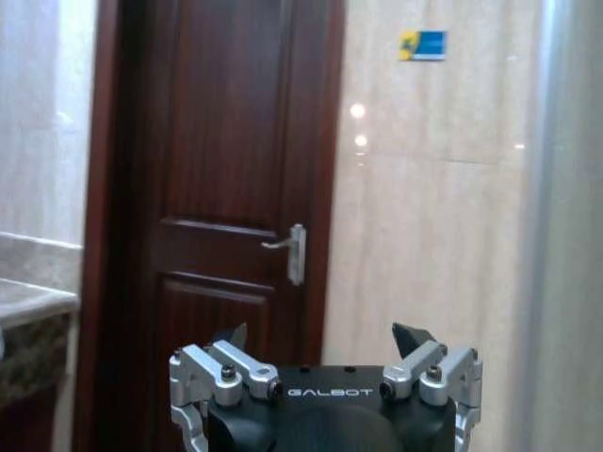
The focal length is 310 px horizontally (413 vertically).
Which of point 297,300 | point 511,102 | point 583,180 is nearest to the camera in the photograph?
point 583,180

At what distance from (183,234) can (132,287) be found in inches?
9.75

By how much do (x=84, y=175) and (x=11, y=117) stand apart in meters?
0.336

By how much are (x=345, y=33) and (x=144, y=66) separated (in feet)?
2.383

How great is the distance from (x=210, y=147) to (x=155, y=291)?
0.433 m

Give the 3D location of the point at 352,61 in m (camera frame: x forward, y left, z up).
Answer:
(0.887, -0.136, 0.370)

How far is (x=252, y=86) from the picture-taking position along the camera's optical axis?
3.363 feet

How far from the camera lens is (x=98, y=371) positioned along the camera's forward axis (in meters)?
1.026

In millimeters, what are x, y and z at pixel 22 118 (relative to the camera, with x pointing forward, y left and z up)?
(1071, 999, 299)

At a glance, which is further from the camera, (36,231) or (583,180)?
(36,231)

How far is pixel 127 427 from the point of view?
1.113m

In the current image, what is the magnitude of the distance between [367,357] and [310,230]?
0.314 metres

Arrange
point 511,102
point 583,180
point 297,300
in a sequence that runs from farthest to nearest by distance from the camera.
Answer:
point 297,300 → point 511,102 → point 583,180

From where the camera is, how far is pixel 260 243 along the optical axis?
1022 millimetres

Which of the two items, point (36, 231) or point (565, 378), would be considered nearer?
point (565, 378)

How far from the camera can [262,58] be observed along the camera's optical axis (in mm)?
1018

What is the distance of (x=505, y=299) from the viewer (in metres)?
0.812

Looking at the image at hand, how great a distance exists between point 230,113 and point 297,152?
257mm

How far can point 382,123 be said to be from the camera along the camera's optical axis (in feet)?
2.837

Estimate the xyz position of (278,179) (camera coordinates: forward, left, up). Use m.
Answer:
(1.010, 0.090, 0.129)

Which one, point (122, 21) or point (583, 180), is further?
point (122, 21)

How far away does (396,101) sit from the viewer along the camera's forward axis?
2.821 ft

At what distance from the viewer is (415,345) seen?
16.7cm
